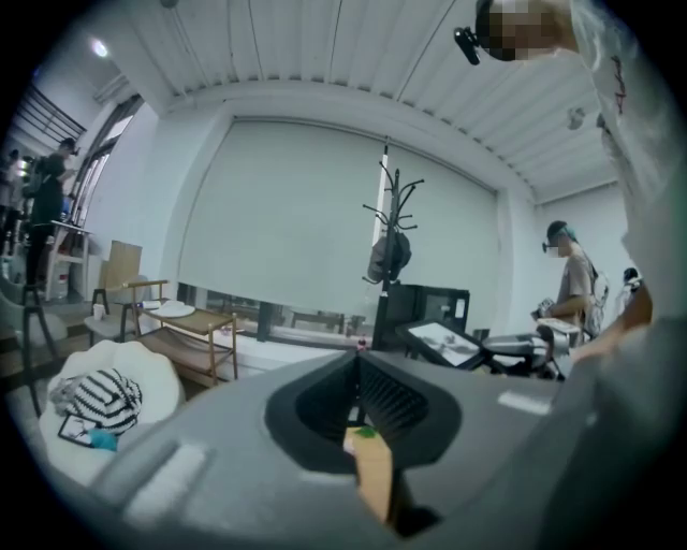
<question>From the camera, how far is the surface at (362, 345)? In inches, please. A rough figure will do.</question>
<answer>About 47 in</answer>
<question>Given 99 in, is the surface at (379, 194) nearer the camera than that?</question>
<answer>Yes</answer>
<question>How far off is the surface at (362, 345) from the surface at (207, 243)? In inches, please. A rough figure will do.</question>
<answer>About 62 in</answer>
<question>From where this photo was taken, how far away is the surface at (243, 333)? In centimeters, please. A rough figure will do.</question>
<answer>About 123 cm</answer>
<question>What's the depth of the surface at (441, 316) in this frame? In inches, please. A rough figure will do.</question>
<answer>About 32 in</answer>
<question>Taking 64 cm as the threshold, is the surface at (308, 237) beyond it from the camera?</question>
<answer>Yes</answer>
